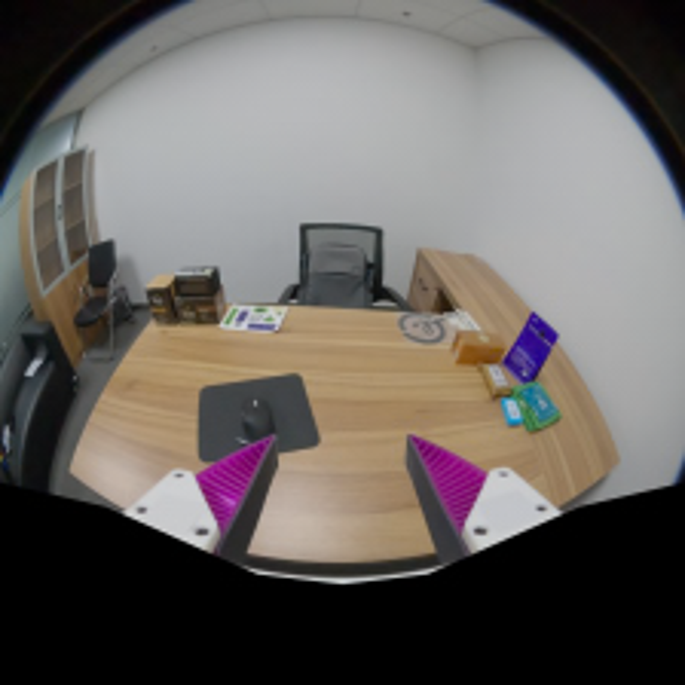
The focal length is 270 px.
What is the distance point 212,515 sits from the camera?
70 millimetres

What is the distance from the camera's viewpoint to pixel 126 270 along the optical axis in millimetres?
1811

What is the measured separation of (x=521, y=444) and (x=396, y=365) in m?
0.41

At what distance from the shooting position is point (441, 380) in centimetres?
67.6

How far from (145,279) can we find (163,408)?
82.11 inches

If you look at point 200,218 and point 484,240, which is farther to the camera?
point 200,218

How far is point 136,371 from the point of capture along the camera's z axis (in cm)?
58.9

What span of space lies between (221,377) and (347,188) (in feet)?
5.02

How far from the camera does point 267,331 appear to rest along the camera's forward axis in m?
0.78

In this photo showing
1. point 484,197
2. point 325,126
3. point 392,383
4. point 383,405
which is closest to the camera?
point 383,405

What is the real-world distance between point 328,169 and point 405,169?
1.695 feet

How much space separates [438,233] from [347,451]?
5.898 ft

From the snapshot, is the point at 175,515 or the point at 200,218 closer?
the point at 175,515

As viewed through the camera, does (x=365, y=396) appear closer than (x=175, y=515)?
No

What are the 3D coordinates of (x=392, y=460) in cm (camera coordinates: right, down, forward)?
(10.0, 23.7, 49.3)

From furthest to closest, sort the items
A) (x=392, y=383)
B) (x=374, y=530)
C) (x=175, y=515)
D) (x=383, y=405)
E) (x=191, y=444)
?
1. (x=392, y=383)
2. (x=383, y=405)
3. (x=191, y=444)
4. (x=374, y=530)
5. (x=175, y=515)

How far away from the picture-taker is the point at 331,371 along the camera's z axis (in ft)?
2.22

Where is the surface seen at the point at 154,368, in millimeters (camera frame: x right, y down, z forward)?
(-527, 75, 609)

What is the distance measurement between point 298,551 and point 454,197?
2.08 meters

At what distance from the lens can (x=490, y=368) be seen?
2.214 feet

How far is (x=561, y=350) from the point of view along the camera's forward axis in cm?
83.7

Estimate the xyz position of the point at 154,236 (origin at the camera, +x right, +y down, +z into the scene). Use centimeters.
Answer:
(-156.6, -86.9, 167.7)

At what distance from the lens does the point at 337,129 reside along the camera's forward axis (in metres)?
1.33
